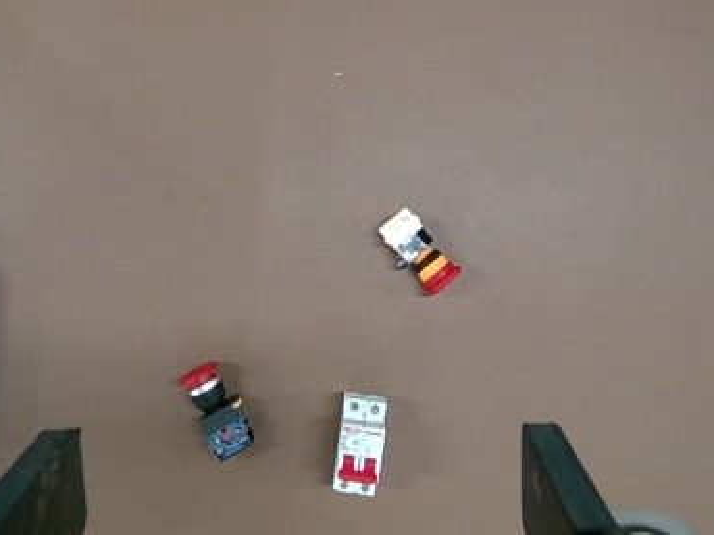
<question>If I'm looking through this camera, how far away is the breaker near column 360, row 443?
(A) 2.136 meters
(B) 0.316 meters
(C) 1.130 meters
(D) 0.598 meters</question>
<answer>D</answer>
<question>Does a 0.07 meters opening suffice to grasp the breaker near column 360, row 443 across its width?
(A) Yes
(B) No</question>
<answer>A</answer>
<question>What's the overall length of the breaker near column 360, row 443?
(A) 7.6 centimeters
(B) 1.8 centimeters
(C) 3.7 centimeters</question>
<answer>A</answer>
